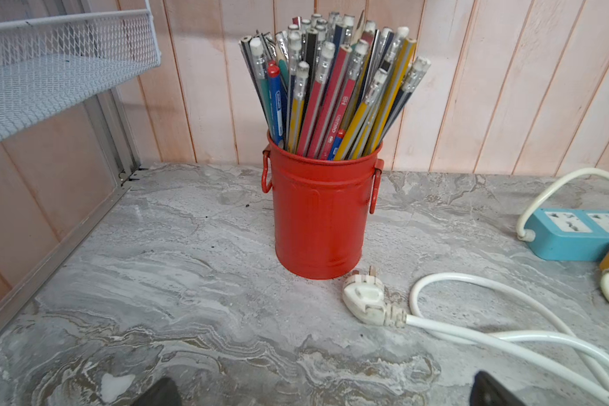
fingertip plane to the plug at (367,300) (cm): 12.0
hand lateral shift for the plug at (367,300) (cm; count right as positive): 3.3
